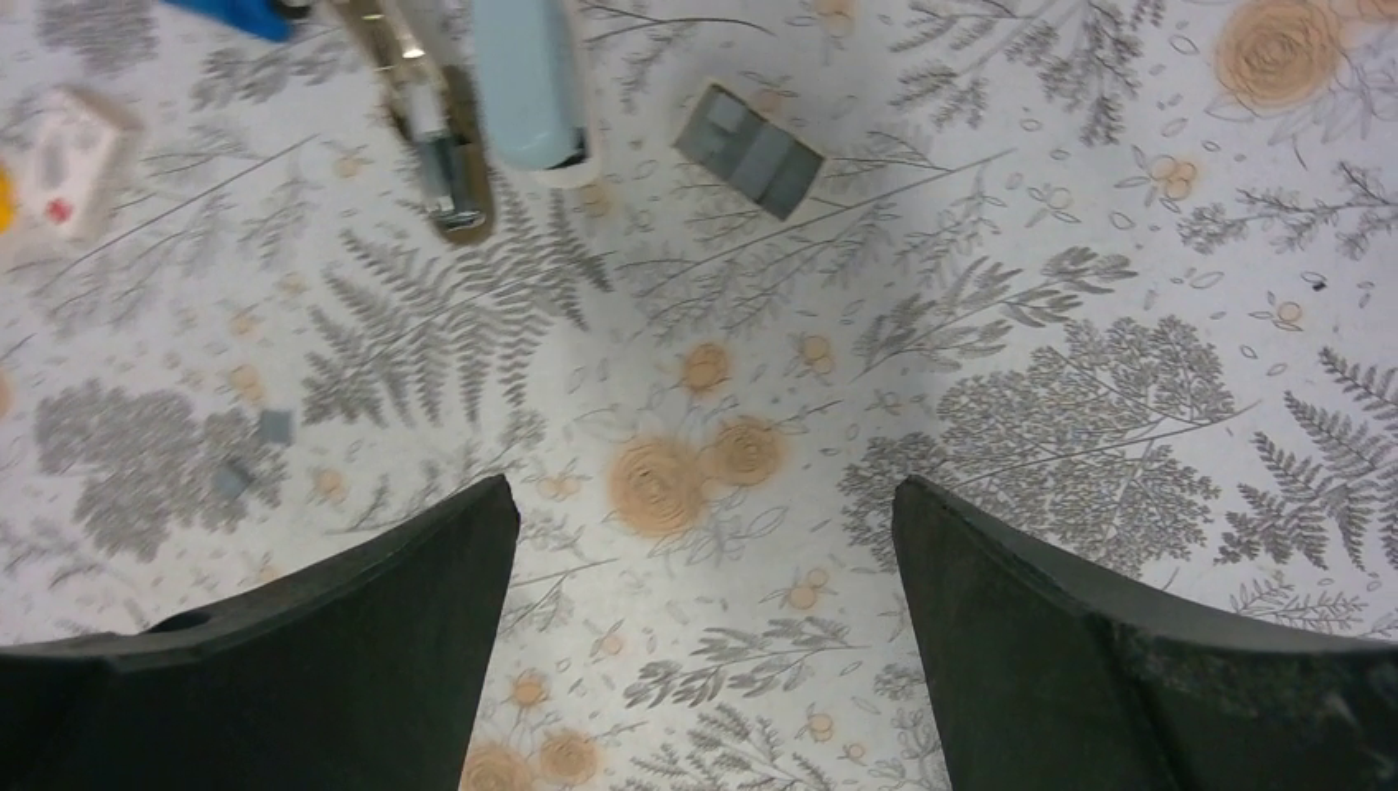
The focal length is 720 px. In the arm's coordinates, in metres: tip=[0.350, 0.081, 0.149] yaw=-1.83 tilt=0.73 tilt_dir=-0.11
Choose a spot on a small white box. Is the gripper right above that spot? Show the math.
Small white box: at (84, 147)
Where the gripper would land: (755, 391)
Offset right in the picture ≈ -0.279 m
Offset up in the picture ≈ 0.103 m
Picture right, in the arm's axes = (cos(yaw), sin(yaw)) = (cos(-1.83), sin(-1.83)) = (-0.256, -0.967)
Picture up, in the arm's axes = (-sin(yaw), cos(yaw)) = (0.967, -0.256)
Move = offset right × picture right + offset up × picture up = -0.279 × (-0.256, -0.967) + 0.103 × (0.967, -0.256) = (0.171, 0.243) m
Target = tip + move = (0.350, 0.081) + (0.171, 0.243) = (0.521, 0.324) m
Distance to move = √(0.171² + 0.243²) = 0.297 m
Lined up (within 0.02 m)? 0.297 ≥ 0.02, so no
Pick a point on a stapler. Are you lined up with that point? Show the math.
Stapler: at (536, 91)
Where the gripper would land: (755, 391)
Offset right in the picture ≈ -0.067 m
Offset up in the picture ≈ 0.106 m
Picture right, in the arm's axes = (cos(yaw), sin(yaw)) = (cos(-1.83), sin(-1.83)) = (-0.256, -0.967)
Picture up, in the arm's axes = (-sin(yaw), cos(yaw)) = (0.967, -0.256)
Move = offset right × picture right + offset up × picture up = -0.067 × (-0.256, -0.967) + 0.106 × (0.967, -0.256) = (0.120, 0.038) m
Target = tip + move = (0.350, 0.081) + (0.120, 0.038) = (0.470, 0.119) m
Distance to move = √(0.120² + 0.038²) = 0.126 m
Lined up (within 0.02 m)? 0.126 ≥ 0.02, so no
